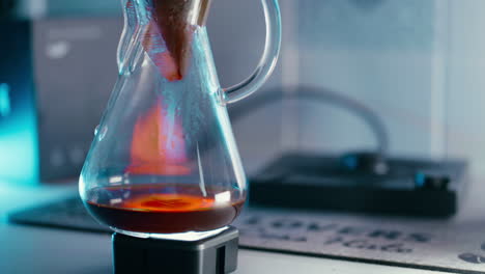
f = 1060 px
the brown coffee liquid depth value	81.5 centimeters
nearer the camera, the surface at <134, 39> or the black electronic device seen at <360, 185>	The surface at <134, 39>
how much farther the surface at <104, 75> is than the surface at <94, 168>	47.8 centimeters
